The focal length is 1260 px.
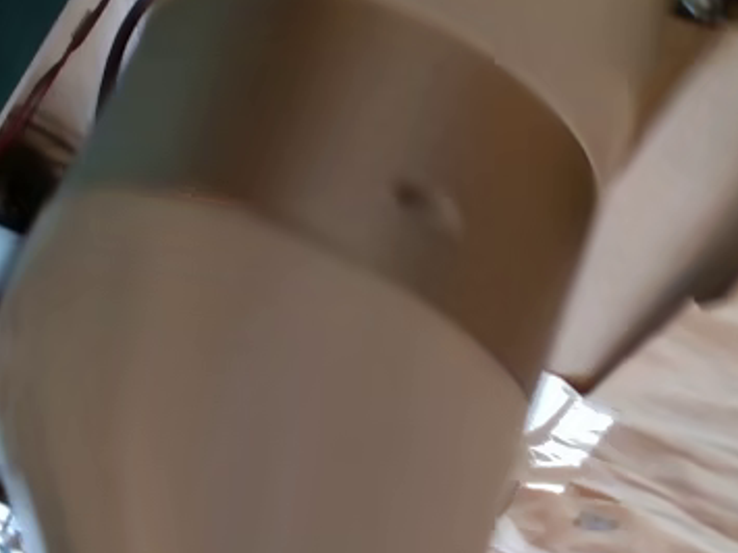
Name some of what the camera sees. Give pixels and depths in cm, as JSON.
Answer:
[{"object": "arm link", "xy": [319, 319], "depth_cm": 17.8}]

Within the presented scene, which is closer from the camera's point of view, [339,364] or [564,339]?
[339,364]

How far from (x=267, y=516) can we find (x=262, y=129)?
0.058 metres

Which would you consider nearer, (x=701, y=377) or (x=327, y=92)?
(x=327, y=92)

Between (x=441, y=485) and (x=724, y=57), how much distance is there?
11.6 centimetres

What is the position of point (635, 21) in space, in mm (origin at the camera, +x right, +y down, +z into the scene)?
(47, -45, 226)

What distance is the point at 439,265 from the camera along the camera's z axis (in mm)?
188

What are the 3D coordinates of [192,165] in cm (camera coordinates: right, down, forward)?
(-2.6, -1.7, 18.8)

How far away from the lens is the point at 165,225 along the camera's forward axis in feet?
0.604

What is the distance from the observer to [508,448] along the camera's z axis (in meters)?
0.201

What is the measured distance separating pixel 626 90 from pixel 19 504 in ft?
0.409

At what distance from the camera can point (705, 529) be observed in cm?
53.1

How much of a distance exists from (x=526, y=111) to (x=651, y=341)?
0.170m

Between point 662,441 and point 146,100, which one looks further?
point 662,441

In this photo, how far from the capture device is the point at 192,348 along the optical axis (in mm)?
174

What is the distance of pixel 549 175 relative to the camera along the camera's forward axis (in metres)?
0.205

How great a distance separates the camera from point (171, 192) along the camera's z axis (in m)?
0.187

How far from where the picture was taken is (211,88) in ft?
0.640
